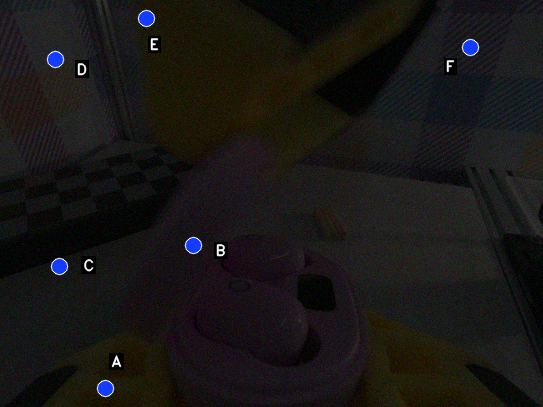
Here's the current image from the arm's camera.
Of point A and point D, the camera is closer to point A.
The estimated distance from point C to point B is 437 millimeters.
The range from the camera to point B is 52 millimeters.
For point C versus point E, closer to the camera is point E.
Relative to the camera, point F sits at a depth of 526 millimeters.
